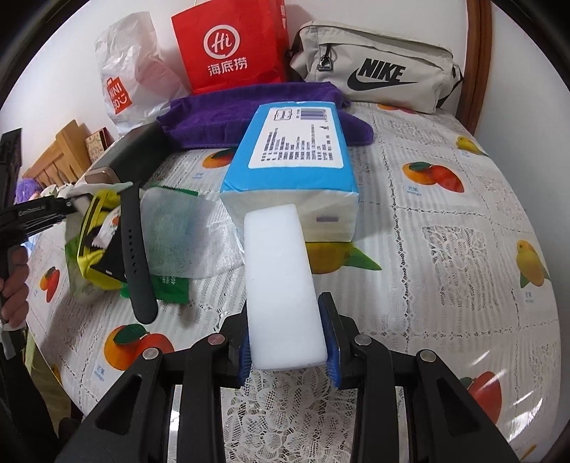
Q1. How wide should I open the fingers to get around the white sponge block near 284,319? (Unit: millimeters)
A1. 29 millimeters.

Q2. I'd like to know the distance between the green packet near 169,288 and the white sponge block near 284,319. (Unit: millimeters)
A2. 107 millimeters.

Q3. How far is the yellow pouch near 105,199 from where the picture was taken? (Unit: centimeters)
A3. 15.2 centimeters.

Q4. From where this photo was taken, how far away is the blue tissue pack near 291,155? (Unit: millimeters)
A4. 145 millimeters.

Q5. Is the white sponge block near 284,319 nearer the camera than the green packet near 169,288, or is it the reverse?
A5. The white sponge block.

